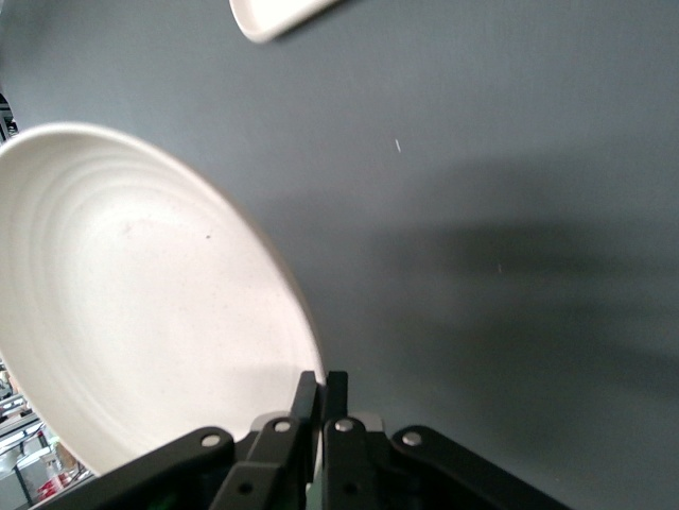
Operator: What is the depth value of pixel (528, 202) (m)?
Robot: 0.219 m
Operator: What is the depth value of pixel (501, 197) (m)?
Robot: 0.229 m
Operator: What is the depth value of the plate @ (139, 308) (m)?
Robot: 0.188 m
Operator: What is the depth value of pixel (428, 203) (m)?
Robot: 0.263 m
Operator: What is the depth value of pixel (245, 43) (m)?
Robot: 0.339 m
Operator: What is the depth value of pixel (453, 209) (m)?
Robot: 0.252 m
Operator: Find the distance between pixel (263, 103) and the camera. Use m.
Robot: 0.346 m
